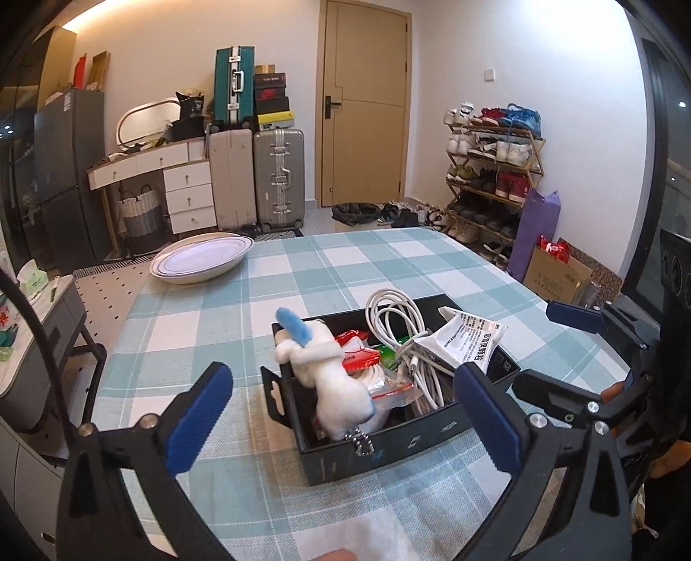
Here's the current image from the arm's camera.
(1) please estimate depth for the checked tablecloth seen at (328,268)
(Unit: m) Answer in a sentence.
Solution: Measured from the camera, the checked tablecloth seen at (328,268) is 0.465 m away.
(2) Camera distance of the point at (409,176)? (Unit: m) Answer in a sentence.
Solution: As far as I can tell, the point at (409,176) is 2.501 m from the camera.
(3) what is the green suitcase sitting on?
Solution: it's on top of one of the grey suitcases.
(4) how far away is the spot seen at (361,356) from the camera in this shot
(Unit: m) Answer in a sentence.
Solution: From the viewpoint of this photo, the spot seen at (361,356) is 0.191 m away.
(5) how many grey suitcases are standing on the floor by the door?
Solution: two
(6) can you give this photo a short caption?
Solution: a robot gripper reaches toward a black bin of odds and ends on a checked tablecloth.
(7) Estimate depth: the point at (361,97). (Unit: m) Answer in a sentence.
Solution: From the viewpoint of this photo, the point at (361,97) is 1.953 m away.
